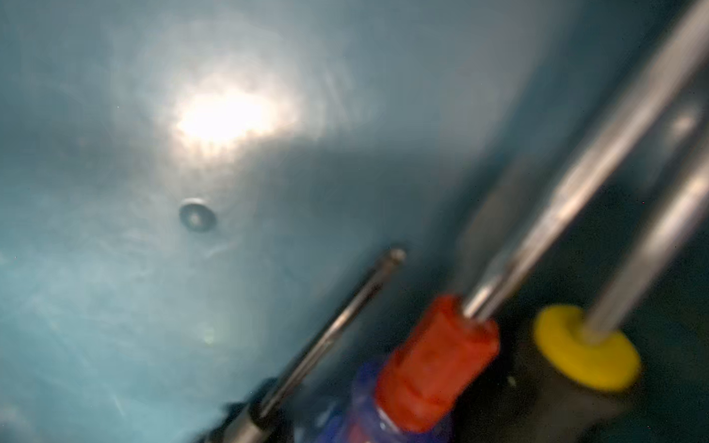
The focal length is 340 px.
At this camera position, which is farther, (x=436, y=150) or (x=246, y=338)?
(x=246, y=338)

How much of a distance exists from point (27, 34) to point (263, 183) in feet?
0.126

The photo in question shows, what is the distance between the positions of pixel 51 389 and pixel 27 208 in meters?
0.056

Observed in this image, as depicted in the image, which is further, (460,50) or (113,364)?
(113,364)

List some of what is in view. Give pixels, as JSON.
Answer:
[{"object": "black-and-yellow screwdriver", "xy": [551, 415]}]

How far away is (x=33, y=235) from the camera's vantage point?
0.064m

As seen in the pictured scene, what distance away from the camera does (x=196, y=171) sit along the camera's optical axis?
0.198 ft

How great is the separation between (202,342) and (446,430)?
2.43 inches

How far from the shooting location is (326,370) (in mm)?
89

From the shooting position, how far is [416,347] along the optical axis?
0.065 meters

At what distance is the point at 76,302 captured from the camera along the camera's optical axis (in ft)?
0.240

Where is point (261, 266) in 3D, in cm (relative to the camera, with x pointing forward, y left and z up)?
(7.3, 2.0, -0.9)

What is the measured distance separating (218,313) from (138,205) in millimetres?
30

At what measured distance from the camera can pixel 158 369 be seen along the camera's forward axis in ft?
0.283

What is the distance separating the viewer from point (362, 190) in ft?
0.208

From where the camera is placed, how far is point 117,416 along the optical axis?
0.093 meters

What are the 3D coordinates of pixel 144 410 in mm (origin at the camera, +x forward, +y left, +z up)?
(92, 61, -51)
